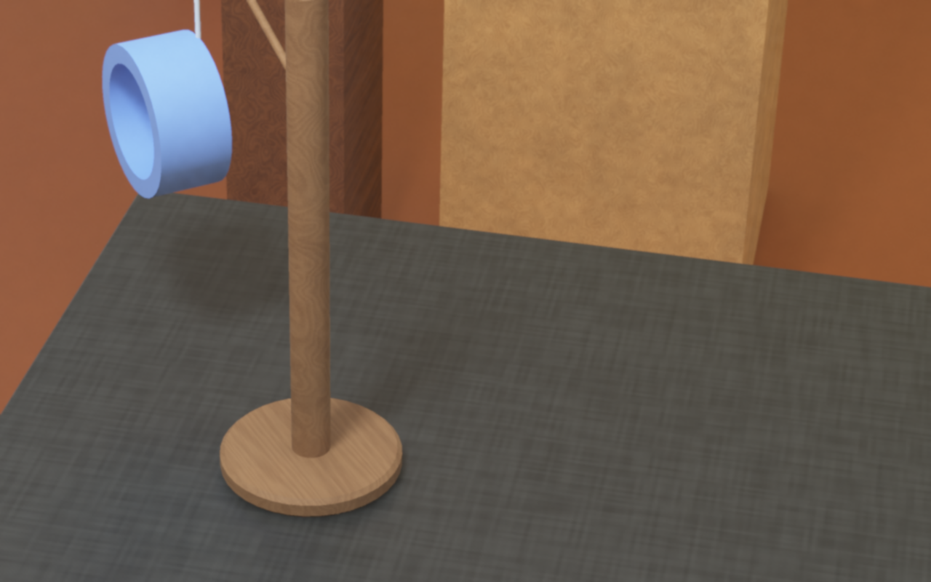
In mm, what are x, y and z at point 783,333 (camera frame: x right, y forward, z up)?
(221, 1721, -30)

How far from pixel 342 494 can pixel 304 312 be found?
4.64 inches

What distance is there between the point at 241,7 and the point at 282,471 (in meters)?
1.215

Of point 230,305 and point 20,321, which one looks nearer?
point 230,305

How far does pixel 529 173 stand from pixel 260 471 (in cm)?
124.4

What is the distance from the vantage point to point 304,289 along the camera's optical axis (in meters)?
1.493

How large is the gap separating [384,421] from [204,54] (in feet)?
0.856

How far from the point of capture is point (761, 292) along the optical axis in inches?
69.50

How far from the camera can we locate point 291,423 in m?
1.559

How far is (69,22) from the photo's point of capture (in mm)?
3592

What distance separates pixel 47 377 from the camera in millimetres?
1652

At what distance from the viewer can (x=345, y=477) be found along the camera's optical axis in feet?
5.067

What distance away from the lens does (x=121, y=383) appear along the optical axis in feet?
5.412

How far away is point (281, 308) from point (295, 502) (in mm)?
239

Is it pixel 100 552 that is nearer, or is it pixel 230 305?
pixel 100 552

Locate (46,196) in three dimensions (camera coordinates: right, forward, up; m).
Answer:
(-0.537, 3.173, 0.122)

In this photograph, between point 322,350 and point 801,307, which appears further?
point 801,307

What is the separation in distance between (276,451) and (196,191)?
1.658 m

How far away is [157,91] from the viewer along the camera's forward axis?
60.79 inches

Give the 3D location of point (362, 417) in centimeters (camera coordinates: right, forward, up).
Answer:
(-6.6, 159.9, -8.2)

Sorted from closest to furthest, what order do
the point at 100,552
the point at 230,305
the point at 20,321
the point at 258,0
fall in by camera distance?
1. the point at 100,552
2. the point at 230,305
3. the point at 258,0
4. the point at 20,321

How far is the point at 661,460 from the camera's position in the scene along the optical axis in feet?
5.220

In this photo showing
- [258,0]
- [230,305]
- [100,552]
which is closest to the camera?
[100,552]
